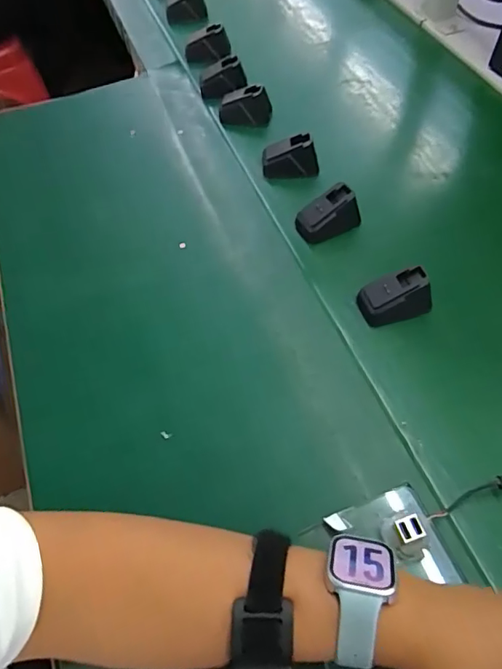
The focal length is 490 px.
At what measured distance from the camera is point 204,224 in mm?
542

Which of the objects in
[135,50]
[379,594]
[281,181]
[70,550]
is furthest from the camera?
[135,50]

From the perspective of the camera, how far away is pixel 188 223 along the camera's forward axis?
21.51 inches

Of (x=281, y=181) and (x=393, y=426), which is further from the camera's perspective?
(x=281, y=181)

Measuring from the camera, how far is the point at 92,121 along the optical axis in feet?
2.173

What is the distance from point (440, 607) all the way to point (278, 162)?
482 millimetres

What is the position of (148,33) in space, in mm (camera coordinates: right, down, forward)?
(-165, -487, 792)

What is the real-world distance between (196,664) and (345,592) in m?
0.102

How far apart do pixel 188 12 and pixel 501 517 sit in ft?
2.819

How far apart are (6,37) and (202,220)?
1.172m

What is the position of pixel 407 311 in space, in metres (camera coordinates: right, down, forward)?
(0.151, -0.022, 0.463)

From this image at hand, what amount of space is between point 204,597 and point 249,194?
415mm

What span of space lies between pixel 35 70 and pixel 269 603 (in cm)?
152.6

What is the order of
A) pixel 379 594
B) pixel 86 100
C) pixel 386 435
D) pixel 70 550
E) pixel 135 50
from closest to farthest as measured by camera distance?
pixel 379 594, pixel 70 550, pixel 386 435, pixel 86 100, pixel 135 50

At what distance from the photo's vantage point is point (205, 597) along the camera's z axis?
289 millimetres

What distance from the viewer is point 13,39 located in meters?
1.316

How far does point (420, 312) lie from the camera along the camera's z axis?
18.52 inches

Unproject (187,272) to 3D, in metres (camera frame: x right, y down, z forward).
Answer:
(-0.066, -0.065, 0.514)

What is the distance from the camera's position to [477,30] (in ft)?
2.397

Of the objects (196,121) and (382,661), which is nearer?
(382,661)

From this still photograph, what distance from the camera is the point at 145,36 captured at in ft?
2.578

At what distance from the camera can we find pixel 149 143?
2.046 ft

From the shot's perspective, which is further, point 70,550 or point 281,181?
point 281,181
